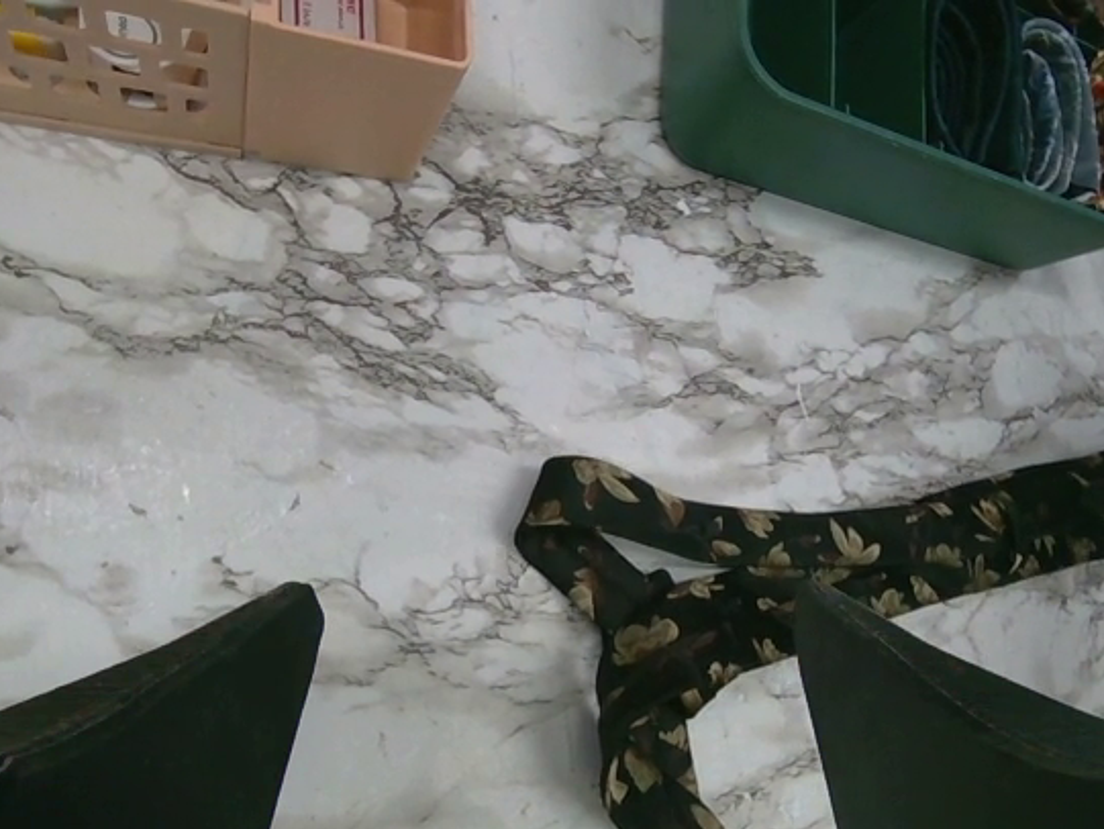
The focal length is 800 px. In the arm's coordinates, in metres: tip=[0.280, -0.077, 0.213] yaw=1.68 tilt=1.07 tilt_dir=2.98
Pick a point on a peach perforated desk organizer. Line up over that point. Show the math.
Peach perforated desk organizer: at (211, 76)
Where the gripper would land: (362, 602)
Error right in the image ~ -0.067 m
Error up in the image ~ 0.177 m
Image right, in the arm's axes = (cos(yaw), sin(yaw)) = (cos(1.68), sin(1.68)) = (-0.109, 0.994)
Image up, in the arm's axes = (-sin(yaw), cos(yaw)) = (-0.994, -0.109)
Move = error right * image right + error up * image up = -0.067 * (-0.109, 0.994) + 0.177 * (-0.994, -0.109) = (-0.169, -0.086) m
New position = tip + move = (0.280, -0.077) + (-0.169, -0.086) = (0.111, -0.163) m
Length of the move = sqrt((-0.169)**2 + (-0.086)**2) = 0.190 m
Lined up before moving (within 0.02 m)? 0.190 >= 0.02, so no
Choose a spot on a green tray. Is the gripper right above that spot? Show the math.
Green tray: at (792, 96)
Where the gripper would land: (362, 602)
Error right in the image ~ 0.154 m
Error up in the image ~ 0.211 m
Image right, in the arm's axes = (cos(yaw), sin(yaw)) = (cos(1.68), sin(1.68)) = (-0.109, 0.994)
Image up, in the arm's axes = (-sin(yaw), cos(yaw)) = (-0.994, -0.109)
Move = error right * image right + error up * image up = 0.154 * (-0.109, 0.994) + 0.211 * (-0.994, -0.109) = (-0.227, 0.130) m
New position = tip + move = (0.280, -0.077) + (-0.227, 0.130) = (0.053, 0.053) m
Length of the move = sqrt((-0.227)**2 + 0.130**2) = 0.262 m
Lined up (within 0.02 m)? 0.262 >= 0.02, so no
